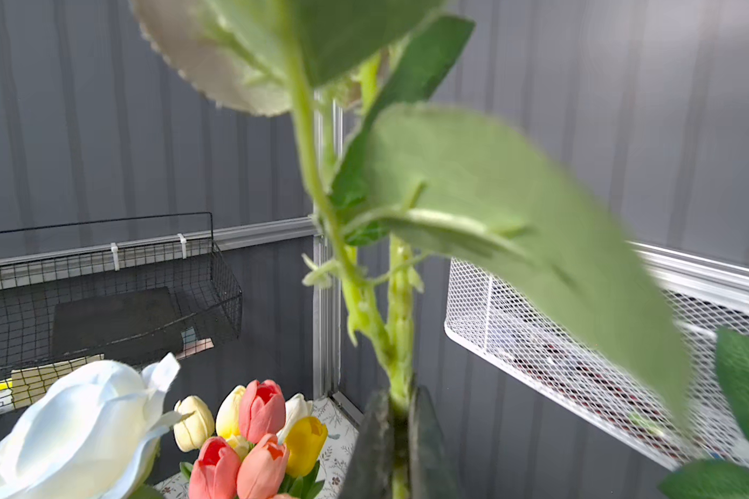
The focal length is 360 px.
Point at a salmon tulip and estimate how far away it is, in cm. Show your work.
Location: (214, 471)
Edge pixels: (192, 471), (236, 477)
Span in pixels = sqrt((236 - 192)**2 + (477 - 471)**2) = 44 px
Real span ~ 3.1 cm
Depth = focal length * real span / span in pixels = 360 * 3.1 / 44 = 25.4 cm
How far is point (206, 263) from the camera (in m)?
0.638
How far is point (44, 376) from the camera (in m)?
0.400
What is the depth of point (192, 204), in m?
0.620
